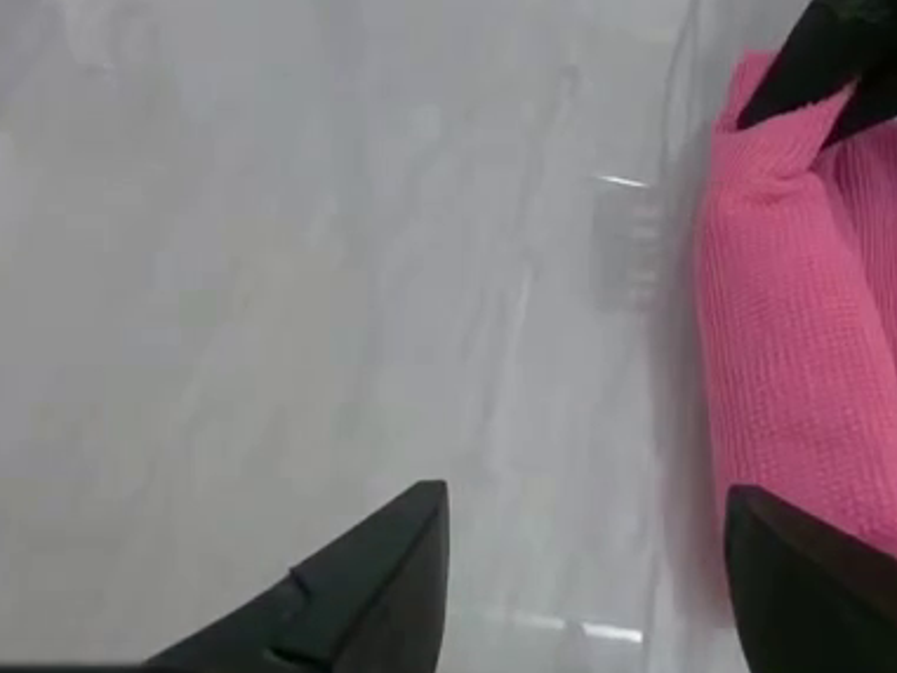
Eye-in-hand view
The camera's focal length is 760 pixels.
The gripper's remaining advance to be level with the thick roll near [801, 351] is 0.071 metres.
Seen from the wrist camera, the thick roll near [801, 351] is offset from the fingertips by 0.054 metres to the right.
